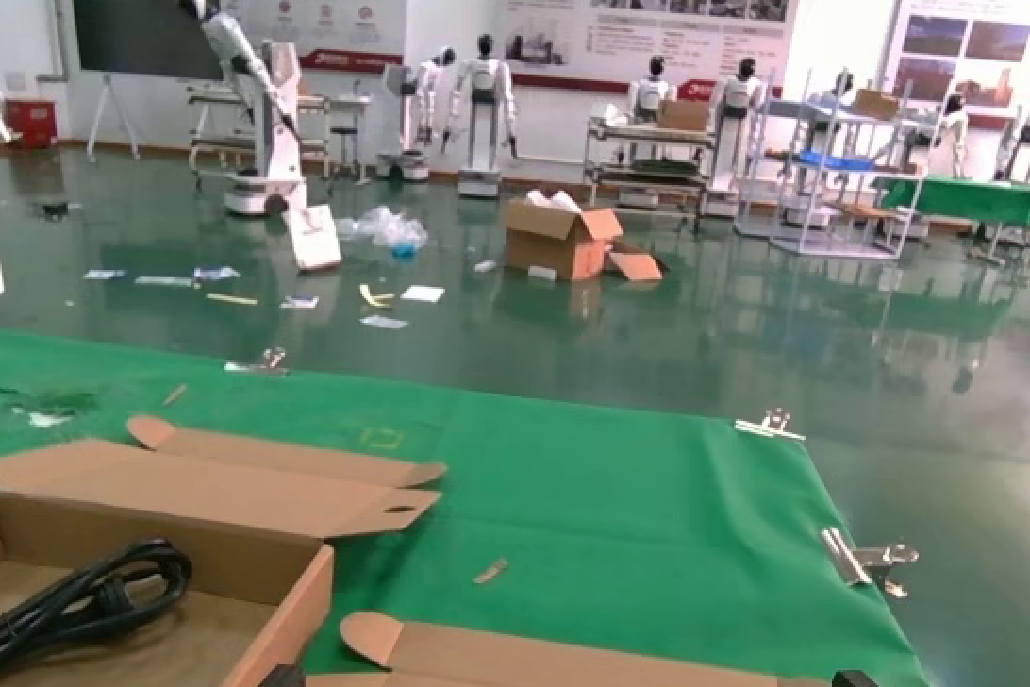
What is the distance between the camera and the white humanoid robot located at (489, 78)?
I'd say 255.8 in.

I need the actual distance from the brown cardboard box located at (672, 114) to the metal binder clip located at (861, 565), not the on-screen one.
~258.0 in

